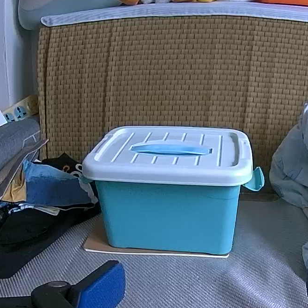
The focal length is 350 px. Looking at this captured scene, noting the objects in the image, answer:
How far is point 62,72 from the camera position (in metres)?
0.834

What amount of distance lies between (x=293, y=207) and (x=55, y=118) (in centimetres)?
60.7

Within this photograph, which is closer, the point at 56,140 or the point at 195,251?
the point at 195,251

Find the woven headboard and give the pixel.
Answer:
(238, 80)

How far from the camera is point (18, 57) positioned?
938 mm

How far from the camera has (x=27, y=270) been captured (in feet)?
1.736

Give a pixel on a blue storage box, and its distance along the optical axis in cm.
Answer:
(168, 212), 53.1 cm

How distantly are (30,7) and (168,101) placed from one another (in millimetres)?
474

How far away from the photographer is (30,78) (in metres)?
1.003

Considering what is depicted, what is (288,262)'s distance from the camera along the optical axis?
1.671 feet

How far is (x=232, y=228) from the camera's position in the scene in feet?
1.752

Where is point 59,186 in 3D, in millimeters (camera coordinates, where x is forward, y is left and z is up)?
(706, 200, -63)

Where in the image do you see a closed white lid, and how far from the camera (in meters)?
(168, 152), 0.560 meters

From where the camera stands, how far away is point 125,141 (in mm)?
611

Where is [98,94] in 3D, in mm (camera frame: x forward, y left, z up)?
(831, 138, 146)

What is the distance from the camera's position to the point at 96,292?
0.347 feet

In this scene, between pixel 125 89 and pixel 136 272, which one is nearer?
pixel 136 272

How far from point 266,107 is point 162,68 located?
25.5 cm

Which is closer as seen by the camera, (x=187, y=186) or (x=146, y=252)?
(x=187, y=186)

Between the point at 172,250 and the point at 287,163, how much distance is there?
29.1cm
